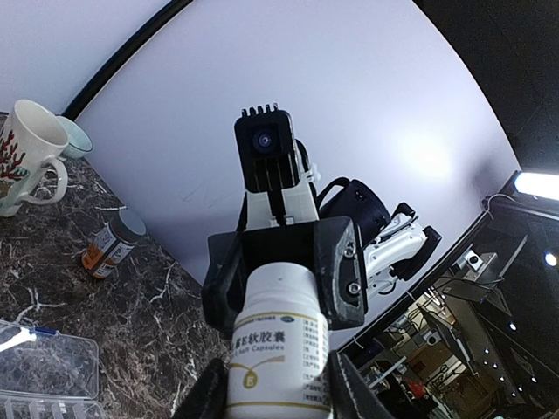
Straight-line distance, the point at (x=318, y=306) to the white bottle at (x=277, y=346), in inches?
1.0
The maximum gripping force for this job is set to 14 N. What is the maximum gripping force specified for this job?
The maximum gripping force specified is 14 N.
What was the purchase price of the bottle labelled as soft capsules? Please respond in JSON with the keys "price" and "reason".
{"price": null, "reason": "The purchase price cannot be determined from the photo."}
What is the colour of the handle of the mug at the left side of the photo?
White
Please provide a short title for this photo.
Robotic gripper with a capsule bottle
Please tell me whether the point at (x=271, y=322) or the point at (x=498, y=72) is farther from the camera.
point at (x=498, y=72)
